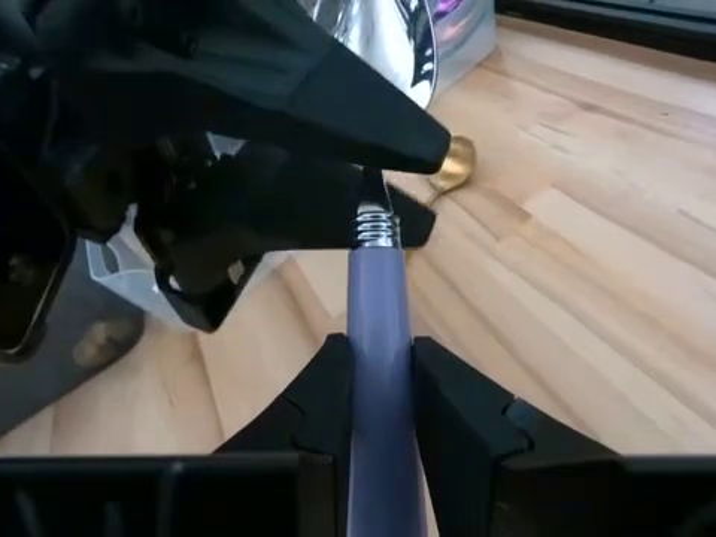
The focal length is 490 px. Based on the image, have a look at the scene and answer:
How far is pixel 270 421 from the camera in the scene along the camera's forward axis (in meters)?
0.066

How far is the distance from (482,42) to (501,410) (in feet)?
1.371

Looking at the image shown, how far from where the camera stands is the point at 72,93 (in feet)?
0.336

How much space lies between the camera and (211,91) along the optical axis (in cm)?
10.3

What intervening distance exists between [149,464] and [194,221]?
0.122 meters

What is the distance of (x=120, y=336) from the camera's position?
373 mm

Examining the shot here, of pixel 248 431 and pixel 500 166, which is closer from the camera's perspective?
pixel 248 431

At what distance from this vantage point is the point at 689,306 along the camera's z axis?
22.3 centimetres

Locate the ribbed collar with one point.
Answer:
(378,225)

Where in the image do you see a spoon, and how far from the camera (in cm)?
(376, 291), 11.0 cm

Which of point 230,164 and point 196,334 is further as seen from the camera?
point 196,334

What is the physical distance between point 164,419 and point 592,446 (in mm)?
310

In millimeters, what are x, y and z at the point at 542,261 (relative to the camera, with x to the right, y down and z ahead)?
(103, -4, 272)

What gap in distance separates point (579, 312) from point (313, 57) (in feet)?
0.631

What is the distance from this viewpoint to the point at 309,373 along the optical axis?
0.083 metres

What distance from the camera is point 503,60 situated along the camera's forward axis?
41.8cm

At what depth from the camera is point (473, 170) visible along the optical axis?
345 mm

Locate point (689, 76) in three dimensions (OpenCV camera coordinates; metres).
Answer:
(0.213, -0.123, 0.314)

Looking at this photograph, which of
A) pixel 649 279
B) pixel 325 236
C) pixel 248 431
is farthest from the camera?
pixel 649 279
